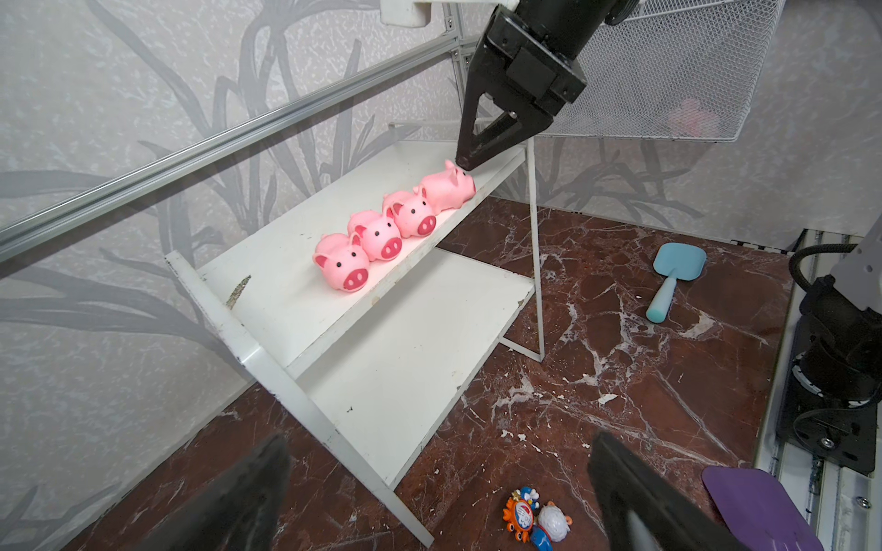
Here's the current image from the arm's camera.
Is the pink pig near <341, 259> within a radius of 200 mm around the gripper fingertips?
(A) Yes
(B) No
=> A
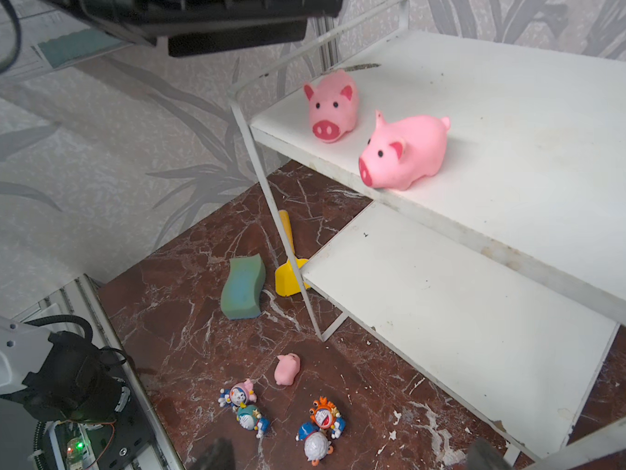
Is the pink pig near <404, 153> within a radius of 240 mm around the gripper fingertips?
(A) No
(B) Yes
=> B
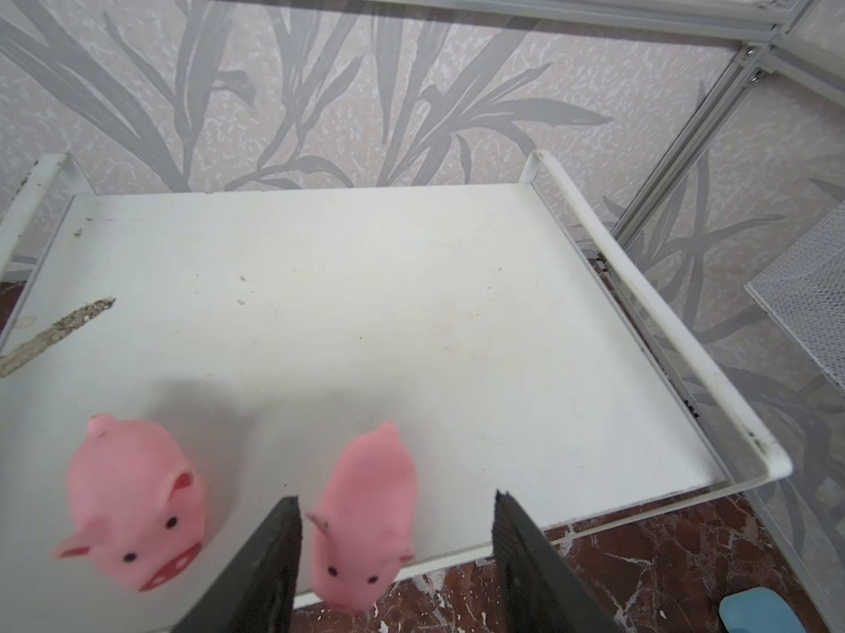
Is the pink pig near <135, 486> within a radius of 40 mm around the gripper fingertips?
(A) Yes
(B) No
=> B
